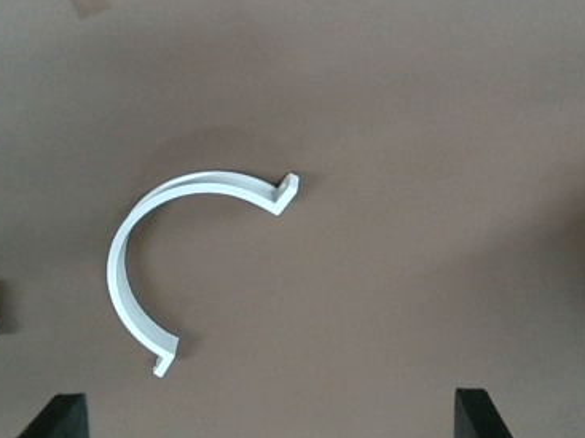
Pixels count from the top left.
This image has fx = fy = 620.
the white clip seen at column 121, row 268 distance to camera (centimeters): 48.5
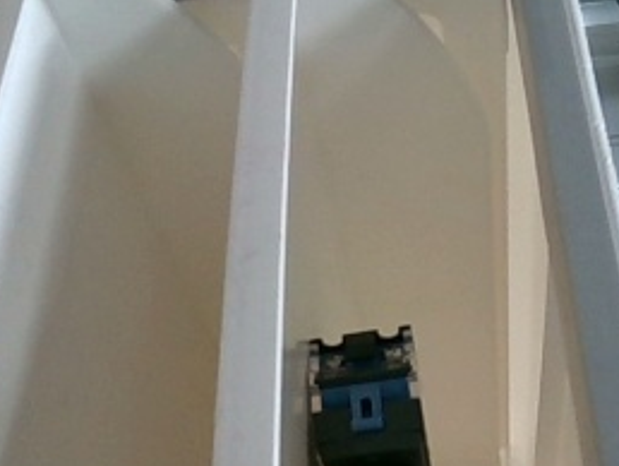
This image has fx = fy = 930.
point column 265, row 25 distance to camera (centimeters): 23.4
